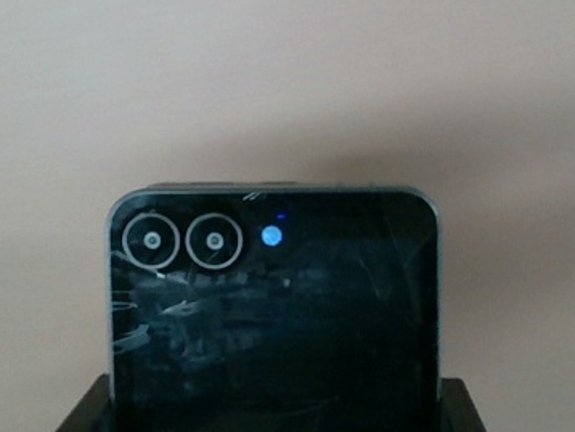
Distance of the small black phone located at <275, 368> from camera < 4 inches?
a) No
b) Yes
a) No
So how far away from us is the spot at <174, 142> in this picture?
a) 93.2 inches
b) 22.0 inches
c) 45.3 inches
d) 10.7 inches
d) 10.7 inches
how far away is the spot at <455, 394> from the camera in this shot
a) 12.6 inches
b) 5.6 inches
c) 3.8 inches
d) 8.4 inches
b) 5.6 inches
